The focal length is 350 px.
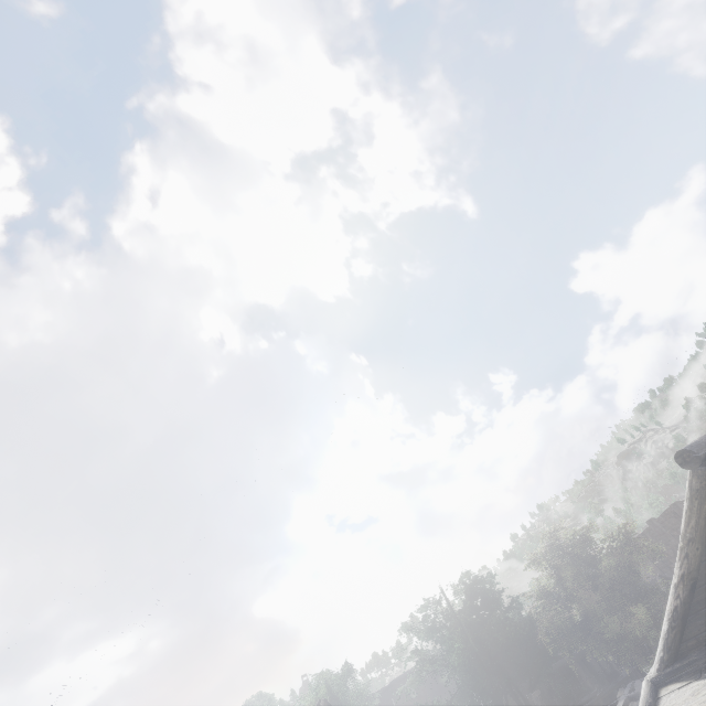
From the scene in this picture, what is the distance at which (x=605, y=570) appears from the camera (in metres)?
22.3

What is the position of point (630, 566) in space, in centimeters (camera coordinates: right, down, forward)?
(1772, 1363, 2255)

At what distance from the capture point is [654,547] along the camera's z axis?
24.2 metres

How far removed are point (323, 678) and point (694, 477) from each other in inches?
1546

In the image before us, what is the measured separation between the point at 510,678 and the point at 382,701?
16.9 m

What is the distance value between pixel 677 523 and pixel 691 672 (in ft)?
208

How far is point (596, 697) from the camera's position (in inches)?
1053

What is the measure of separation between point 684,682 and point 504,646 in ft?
81.8

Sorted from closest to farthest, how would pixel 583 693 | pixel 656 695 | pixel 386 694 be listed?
pixel 656 695 → pixel 583 693 → pixel 386 694

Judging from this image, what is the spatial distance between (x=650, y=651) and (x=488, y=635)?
1089cm

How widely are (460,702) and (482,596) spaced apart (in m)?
6.91

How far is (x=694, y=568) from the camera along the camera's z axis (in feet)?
25.0

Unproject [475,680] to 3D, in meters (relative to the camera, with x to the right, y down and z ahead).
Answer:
(8.97, 23.86, 25.75)

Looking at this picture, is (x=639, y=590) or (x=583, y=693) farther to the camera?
(x=583, y=693)

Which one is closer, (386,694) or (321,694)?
(321,694)

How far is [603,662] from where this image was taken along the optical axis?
31.9 meters

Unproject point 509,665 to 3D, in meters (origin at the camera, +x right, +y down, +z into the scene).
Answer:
(11.43, 22.91, 25.86)

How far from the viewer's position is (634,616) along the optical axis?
19250 mm

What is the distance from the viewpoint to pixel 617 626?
62.0 ft

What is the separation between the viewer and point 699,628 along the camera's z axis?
757cm

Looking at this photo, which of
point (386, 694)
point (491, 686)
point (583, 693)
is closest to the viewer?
point (491, 686)

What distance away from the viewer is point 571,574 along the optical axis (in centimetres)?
2283
